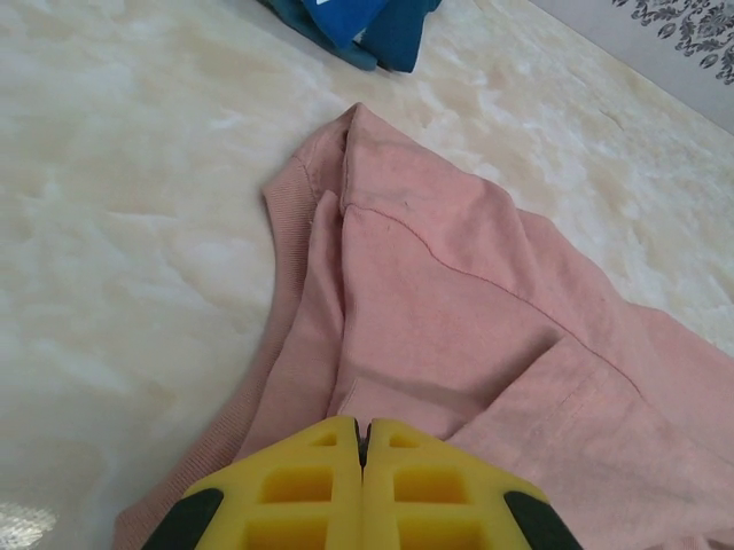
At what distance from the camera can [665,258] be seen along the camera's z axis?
0.318 metres

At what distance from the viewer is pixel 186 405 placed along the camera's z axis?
145mm

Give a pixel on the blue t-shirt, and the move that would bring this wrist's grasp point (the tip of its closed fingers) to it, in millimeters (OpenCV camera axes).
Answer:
(354, 22), offset (-3, -166, 136)

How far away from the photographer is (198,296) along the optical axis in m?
0.163

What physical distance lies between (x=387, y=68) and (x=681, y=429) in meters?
0.253

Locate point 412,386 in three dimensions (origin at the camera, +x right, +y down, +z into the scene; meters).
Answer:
(0.019, 0.039, 0.163)

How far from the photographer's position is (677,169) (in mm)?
395

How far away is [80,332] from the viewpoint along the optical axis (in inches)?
5.55

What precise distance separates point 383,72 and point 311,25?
1.95 inches

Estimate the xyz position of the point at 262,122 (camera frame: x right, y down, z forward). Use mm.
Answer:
(-46, -74, 212)

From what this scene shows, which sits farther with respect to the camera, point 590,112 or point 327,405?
point 590,112

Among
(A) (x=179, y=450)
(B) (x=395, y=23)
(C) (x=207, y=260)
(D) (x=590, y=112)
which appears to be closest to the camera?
(A) (x=179, y=450)

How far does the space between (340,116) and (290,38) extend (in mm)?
65

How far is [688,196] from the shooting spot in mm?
380

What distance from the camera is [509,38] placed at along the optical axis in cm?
36.6

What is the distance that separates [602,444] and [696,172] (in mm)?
357

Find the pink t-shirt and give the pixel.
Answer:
(458, 297)

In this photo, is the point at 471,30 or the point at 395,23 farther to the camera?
the point at 471,30

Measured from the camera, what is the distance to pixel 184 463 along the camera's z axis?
13.5 centimetres
